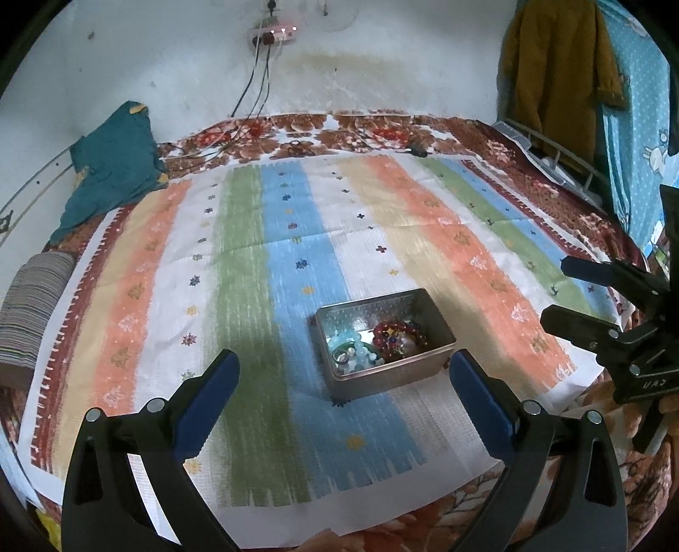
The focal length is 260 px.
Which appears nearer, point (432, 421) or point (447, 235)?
point (432, 421)

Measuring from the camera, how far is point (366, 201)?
1.875 ft

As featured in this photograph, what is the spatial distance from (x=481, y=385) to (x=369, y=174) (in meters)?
0.684

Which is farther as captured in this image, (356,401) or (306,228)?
(306,228)

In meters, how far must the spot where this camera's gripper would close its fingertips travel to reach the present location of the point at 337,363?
0.189

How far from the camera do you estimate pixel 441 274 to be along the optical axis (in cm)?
42.6

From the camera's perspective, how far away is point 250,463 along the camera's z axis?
0.209m

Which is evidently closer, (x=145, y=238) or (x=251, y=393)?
(x=251, y=393)

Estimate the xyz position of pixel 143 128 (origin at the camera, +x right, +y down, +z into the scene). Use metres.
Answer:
(-0.793, -0.598, 0.665)

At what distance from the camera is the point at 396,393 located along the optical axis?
0.918ft

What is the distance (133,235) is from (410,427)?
0.670 m

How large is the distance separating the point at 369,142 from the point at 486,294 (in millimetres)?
704

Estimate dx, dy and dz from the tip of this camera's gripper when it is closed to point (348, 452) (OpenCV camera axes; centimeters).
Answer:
(0.5, 14.2, 9.6)

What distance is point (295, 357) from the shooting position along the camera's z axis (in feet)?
1.016

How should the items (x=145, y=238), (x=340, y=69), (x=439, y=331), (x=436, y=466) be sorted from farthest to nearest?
(x=340, y=69) > (x=145, y=238) > (x=439, y=331) > (x=436, y=466)

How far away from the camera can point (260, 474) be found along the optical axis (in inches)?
7.93

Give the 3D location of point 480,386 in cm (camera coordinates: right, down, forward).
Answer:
(5.0, 3.9, 8.0)

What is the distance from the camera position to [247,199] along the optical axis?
564mm

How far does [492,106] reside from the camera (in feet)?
3.293

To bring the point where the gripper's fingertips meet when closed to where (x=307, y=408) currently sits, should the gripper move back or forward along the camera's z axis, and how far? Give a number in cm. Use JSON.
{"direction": "forward", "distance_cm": 13.4}

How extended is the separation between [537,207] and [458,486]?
845mm

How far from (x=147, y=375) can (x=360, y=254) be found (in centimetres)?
38.7

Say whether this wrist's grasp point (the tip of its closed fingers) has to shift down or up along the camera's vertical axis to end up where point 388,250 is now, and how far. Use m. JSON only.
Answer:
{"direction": "up", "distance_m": 0.087}

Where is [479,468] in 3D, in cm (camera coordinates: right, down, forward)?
(14.5, 20.2, 19.7)

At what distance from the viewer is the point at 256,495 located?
182mm

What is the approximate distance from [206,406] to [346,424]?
0.214m

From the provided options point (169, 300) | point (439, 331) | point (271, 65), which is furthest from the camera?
point (271, 65)
